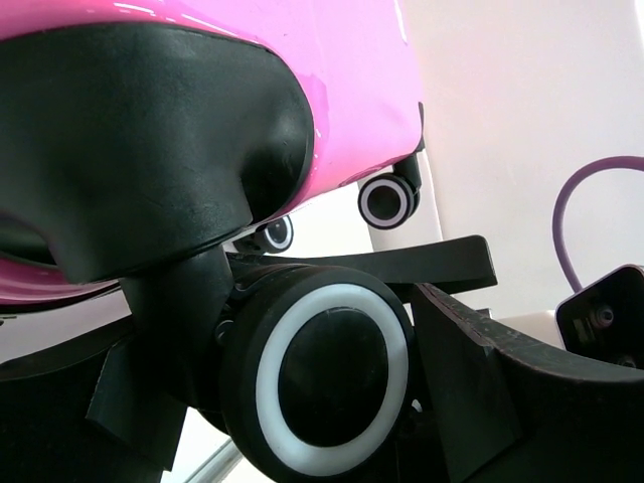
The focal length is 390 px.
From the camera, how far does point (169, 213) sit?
3.03 inches

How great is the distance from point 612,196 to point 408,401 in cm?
74.3

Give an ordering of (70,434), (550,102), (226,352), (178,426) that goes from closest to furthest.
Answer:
(70,434), (226,352), (178,426), (550,102)

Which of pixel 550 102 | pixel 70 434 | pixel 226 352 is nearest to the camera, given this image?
pixel 70 434

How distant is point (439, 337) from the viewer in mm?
119

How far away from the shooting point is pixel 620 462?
0.167ft

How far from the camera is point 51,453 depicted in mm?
68

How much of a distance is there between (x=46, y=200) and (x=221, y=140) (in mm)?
35

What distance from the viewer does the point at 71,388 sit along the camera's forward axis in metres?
0.071

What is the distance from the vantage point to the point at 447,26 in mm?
738

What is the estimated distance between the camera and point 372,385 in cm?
11.0

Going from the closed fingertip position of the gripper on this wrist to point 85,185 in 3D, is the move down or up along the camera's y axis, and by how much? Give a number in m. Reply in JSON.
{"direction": "up", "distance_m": 0.028}

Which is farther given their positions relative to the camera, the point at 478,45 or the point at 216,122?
the point at 478,45

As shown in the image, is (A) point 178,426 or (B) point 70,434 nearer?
(B) point 70,434

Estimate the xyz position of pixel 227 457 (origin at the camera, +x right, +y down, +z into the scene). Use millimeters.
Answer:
(-93, 202, 375)

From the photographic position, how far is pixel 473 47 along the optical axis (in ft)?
2.381

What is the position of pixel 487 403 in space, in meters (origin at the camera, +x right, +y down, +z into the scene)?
(0.035, 0.034, 0.084)

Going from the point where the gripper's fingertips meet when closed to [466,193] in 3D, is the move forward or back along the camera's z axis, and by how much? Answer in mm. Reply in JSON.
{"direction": "forward", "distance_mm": 625}

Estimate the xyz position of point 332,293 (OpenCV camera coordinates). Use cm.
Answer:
(0.2, 1.2, 10.1)

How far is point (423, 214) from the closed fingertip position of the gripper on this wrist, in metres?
0.702

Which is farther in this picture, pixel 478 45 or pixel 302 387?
pixel 478 45

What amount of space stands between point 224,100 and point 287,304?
48mm

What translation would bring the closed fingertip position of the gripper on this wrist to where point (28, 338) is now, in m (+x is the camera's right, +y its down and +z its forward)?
(-0.180, 0.041, 0.095)

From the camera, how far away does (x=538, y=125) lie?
703 millimetres

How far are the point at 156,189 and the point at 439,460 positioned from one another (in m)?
0.133

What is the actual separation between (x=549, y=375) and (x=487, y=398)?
0.088 ft
